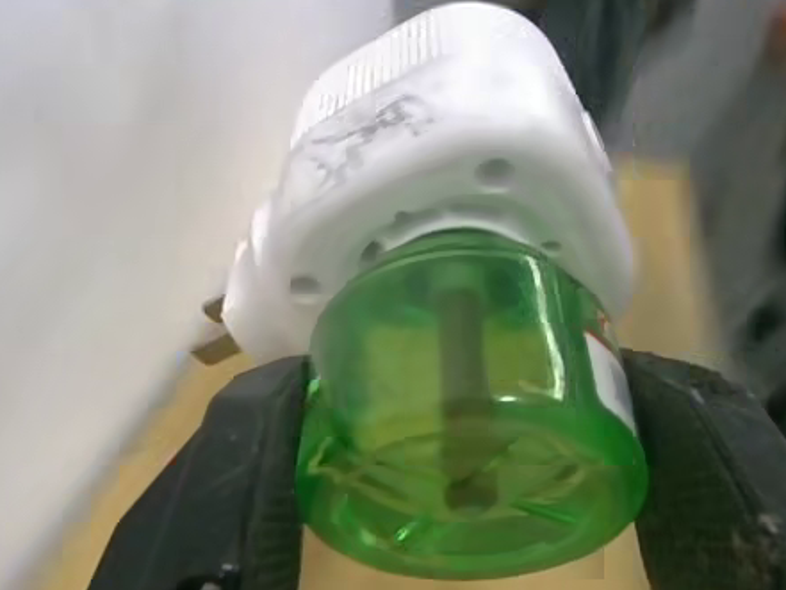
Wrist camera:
What would you say the width of the translucent green bottle at <473, 451> is, in m?
~0.039 m.
